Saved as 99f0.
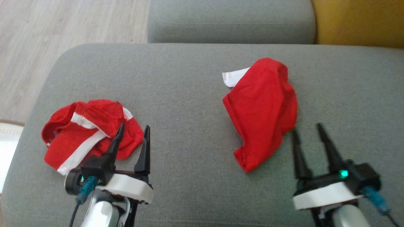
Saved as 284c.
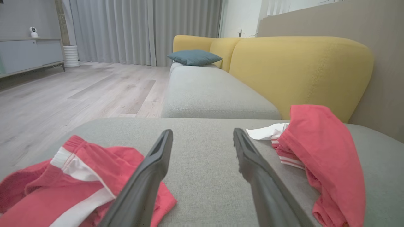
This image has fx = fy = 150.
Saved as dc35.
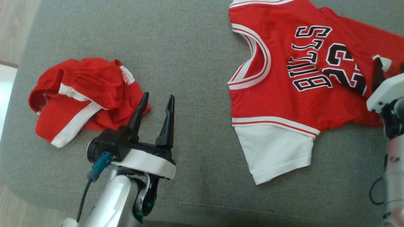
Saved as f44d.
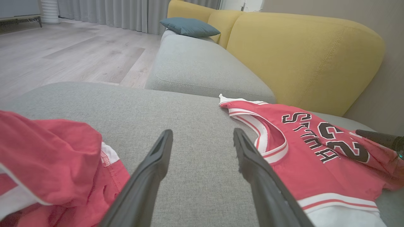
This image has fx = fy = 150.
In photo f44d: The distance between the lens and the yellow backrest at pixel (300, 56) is 0.63 m.
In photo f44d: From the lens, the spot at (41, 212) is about 0.11 m away.
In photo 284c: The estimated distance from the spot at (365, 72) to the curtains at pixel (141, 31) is 3.65 m.
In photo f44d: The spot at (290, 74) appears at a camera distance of 0.67 m.
